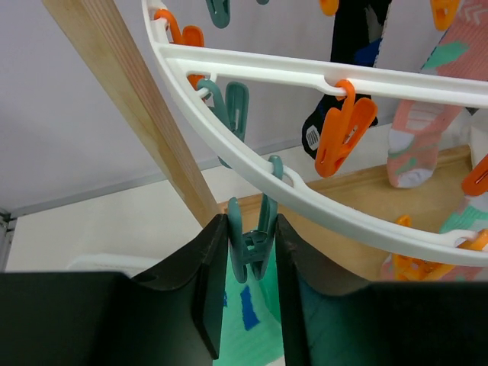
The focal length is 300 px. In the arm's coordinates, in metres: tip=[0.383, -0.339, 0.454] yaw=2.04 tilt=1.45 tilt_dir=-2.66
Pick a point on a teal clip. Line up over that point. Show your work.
Teal clip: at (252, 247)
Where the gripper would land: (249, 221)
Gap right in the picture ≈ 0.001 m
Gap up in the picture ≈ -0.014 m
Picture right, in the arm's axes = (cos(yaw), sin(yaw)) = (cos(2.04), sin(2.04)) = (-0.452, 0.892)
Picture up, in the arm's axes = (-sin(yaw), cos(yaw)) = (-0.892, -0.452)
Move = gap right × picture right + gap up × picture up = 0.001 × (-0.452, 0.892) + (-0.014) × (-0.892, -0.452) = (0.012, 0.007) m
Target = tip + move = (0.383, -0.339) + (0.012, 0.007) = (0.395, -0.332) m
Distance to move = √(0.012² + 0.007²) = 0.014 m
Lined up to begin with (within 0.02 m)? 0.014 < 0.02, so yes
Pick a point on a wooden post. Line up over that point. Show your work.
Wooden post: at (94, 26)
Where the gripper would land: (249, 221)
Gap right in the picture ≈ -0.067 m
Gap up in the picture ≈ 0.074 m
Picture right, in the arm's axes = (cos(yaw), sin(yaw)) = (cos(2.04), sin(2.04)) = (-0.452, 0.892)
Picture up, in the arm's axes = (-sin(yaw), cos(yaw)) = (-0.892, -0.452)
Move = gap right × picture right + gap up × picture up = -0.067 × (-0.452, 0.892) + 0.074 × (-0.892, -0.452) = (-0.036, -0.093) m
Target = tip + move = (0.383, -0.339) + (-0.036, -0.093) = (0.347, -0.432) m
Distance to move = √((-0.036)² + (-0.093)²) = 0.100 m
Lined up to begin with (within 0.02 m)? 0.100 ≥ 0.02, so no
